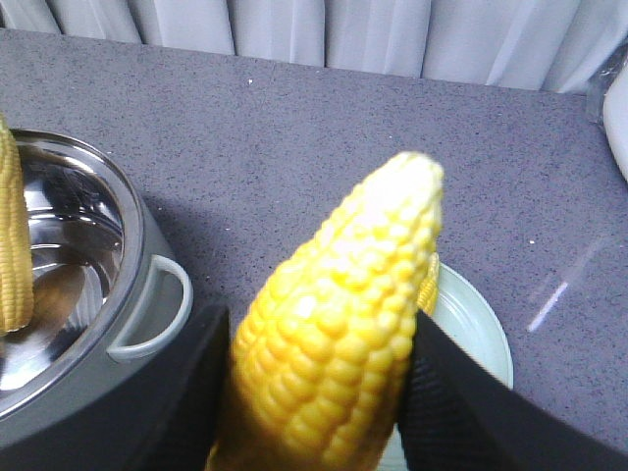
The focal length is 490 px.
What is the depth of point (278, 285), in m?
0.106
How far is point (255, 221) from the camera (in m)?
0.507
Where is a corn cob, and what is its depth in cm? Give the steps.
Location: (373, 226)
Opposite edges: (255, 297), (412, 337)
Span in pixels = sqrt((412 - 255)**2 + (337 - 297)**2) = 162 px
Actual span ~ 3.5 cm
Depth = focal length * actual span / span in pixels = 490 * 3.5 / 162 = 10.6 cm
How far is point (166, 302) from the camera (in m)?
0.353
